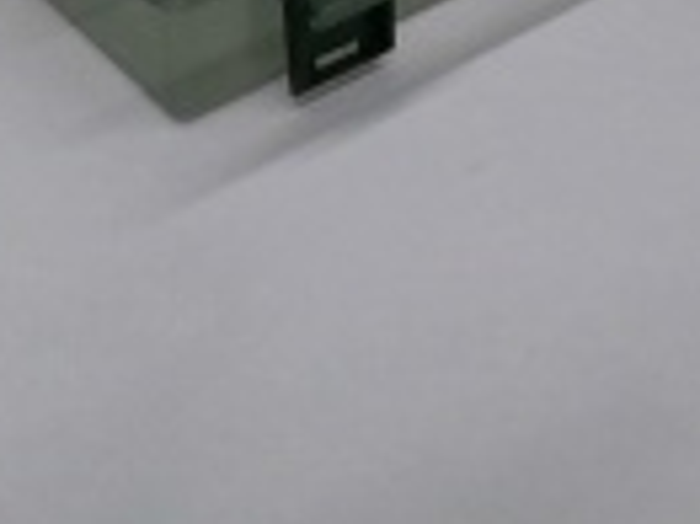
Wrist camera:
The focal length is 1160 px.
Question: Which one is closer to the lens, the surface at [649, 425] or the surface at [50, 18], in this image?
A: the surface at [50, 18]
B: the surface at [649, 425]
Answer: B

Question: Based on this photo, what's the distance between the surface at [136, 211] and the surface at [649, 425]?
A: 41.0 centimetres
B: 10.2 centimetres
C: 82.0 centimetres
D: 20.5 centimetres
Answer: B

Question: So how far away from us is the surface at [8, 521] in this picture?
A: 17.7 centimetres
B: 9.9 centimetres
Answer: A

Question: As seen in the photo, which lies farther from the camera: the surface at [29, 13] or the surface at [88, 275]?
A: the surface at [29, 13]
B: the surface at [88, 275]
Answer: A

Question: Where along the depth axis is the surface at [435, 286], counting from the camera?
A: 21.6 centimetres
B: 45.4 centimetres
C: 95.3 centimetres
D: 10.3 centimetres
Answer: A

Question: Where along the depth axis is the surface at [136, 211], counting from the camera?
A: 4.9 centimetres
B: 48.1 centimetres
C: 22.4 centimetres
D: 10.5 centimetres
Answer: C

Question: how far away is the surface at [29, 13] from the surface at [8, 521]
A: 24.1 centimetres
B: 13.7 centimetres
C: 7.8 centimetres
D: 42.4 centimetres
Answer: B

